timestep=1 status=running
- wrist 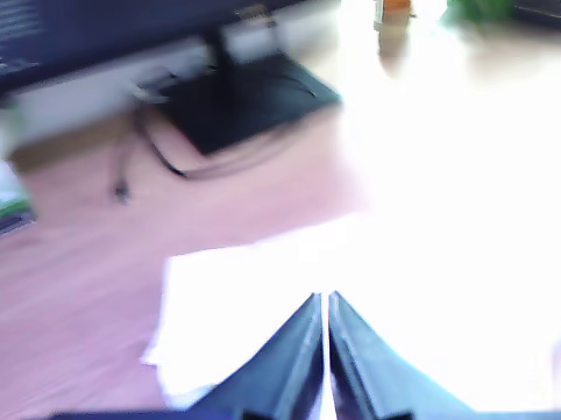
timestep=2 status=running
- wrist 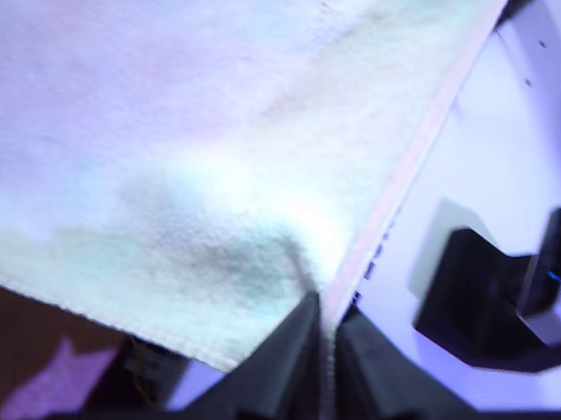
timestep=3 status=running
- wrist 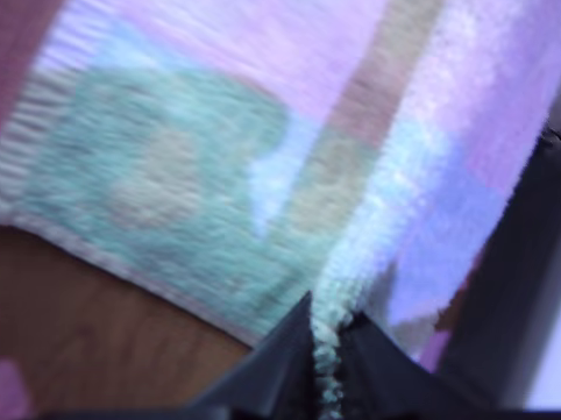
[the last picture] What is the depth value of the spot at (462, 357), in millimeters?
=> 193
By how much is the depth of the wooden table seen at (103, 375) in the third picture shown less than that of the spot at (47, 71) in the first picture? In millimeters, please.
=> 270
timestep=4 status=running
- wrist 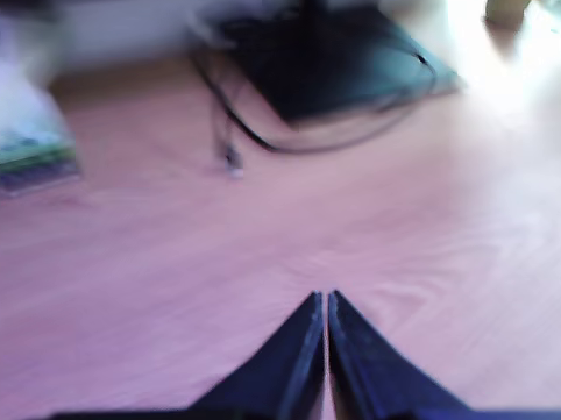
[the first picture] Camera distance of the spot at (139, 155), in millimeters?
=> 545
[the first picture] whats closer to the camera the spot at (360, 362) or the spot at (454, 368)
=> spot at (360, 362)
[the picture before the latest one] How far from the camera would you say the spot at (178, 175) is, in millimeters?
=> 185
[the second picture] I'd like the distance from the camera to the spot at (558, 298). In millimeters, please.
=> 270
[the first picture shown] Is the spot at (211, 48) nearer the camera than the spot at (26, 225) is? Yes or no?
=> no
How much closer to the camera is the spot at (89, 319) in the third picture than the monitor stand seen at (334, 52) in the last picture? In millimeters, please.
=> 320
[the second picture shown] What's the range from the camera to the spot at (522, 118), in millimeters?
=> 456
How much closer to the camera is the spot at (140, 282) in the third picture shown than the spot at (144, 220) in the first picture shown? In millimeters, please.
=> 282
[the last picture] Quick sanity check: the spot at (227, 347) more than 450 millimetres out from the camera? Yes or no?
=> no
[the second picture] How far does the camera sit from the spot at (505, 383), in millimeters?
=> 392
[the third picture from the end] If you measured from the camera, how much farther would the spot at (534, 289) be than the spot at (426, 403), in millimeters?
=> 206
